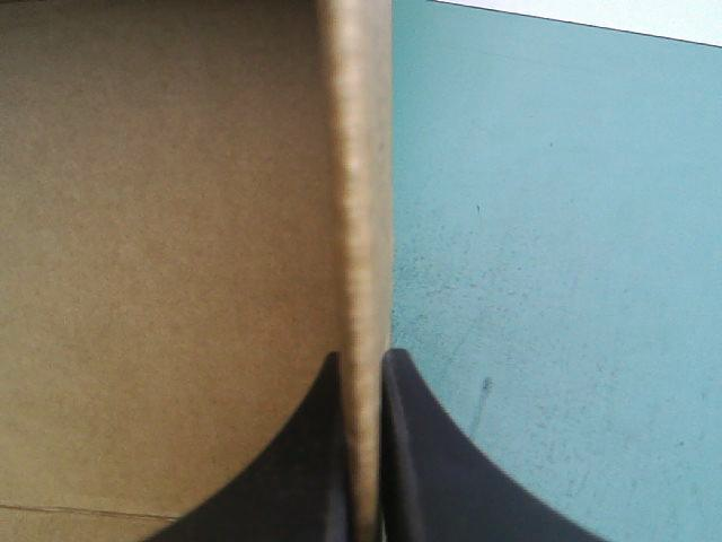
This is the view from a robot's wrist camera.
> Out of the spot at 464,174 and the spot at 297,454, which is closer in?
The spot at 297,454
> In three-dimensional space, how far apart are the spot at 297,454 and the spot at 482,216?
Approx. 40.6cm
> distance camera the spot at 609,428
Approx. 39.2cm
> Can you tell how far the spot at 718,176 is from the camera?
Approx. 45.9cm
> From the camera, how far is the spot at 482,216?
Approx. 46.6cm
